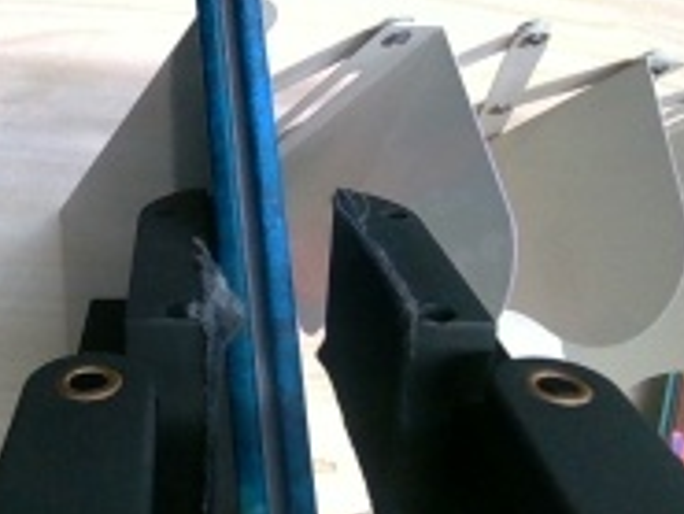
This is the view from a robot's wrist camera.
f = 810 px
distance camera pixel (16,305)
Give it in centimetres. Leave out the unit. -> 31
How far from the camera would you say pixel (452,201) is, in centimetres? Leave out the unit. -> 27
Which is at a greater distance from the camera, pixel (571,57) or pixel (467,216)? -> pixel (571,57)
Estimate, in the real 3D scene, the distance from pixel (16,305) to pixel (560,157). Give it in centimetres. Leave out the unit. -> 23
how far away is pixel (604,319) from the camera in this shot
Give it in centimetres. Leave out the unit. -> 33
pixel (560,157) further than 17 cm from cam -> yes
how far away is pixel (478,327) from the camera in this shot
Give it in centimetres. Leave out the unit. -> 8
